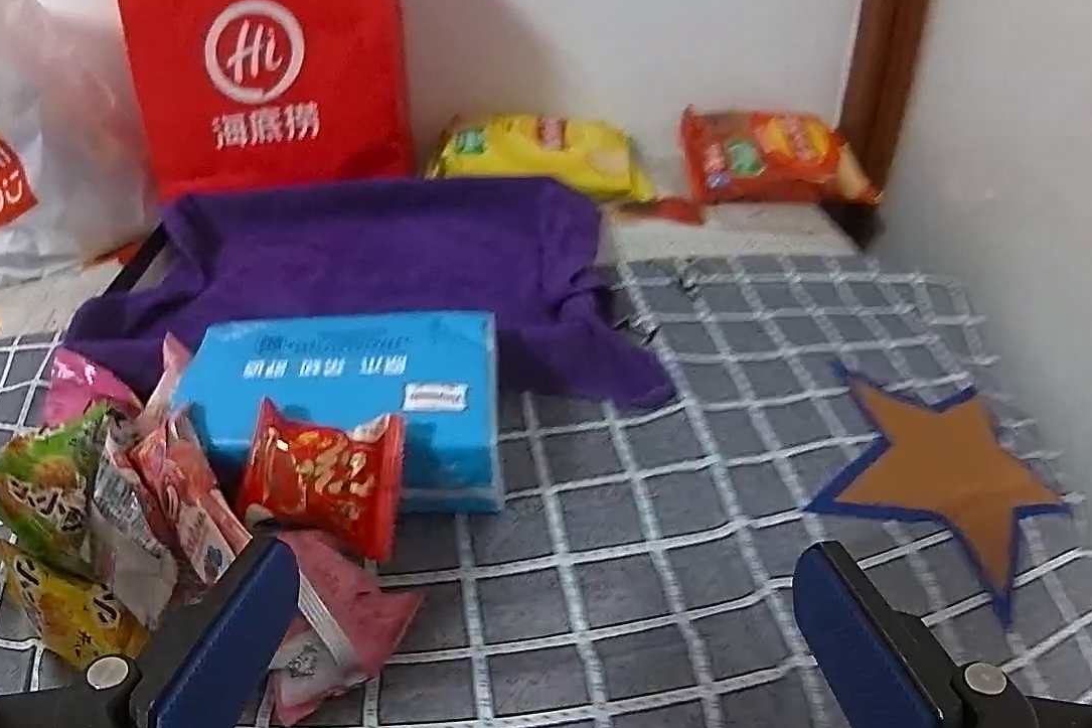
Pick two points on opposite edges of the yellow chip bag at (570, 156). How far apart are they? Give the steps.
Physical span ≈ 17.3 cm
Edges: (443, 138), (639, 166)
Apparent span = √((639 - 443)² + (166 - 138)²) = 198 px
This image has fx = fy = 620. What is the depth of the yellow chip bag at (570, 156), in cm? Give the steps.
Distance from the camera = focal length × physical span / apparent span = 620 × 17.3 / 198 = 54.2 cm
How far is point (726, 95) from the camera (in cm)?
58.1
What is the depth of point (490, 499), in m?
0.28
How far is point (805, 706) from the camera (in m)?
0.20
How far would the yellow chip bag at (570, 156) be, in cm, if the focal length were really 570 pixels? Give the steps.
Distance from the camera = focal length × physical span / apparent span = 570 × 17.3 / 198 = 49.8 cm
